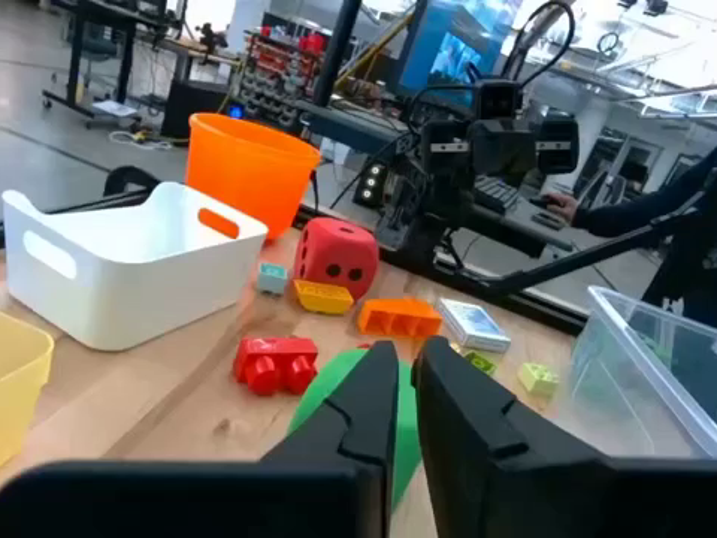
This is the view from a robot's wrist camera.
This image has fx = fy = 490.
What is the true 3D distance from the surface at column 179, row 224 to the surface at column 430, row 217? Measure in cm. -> Approx. 38.4 centimetres.
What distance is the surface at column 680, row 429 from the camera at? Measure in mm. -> Approx. 250 millimetres.
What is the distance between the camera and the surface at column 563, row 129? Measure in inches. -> Approx. 22.5 inches.
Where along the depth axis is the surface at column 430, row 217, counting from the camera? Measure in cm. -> Approx. 75.0 centimetres.
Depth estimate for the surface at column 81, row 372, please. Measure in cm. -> Approx. 33.7 centimetres.
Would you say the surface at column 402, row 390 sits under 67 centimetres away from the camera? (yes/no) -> Yes.
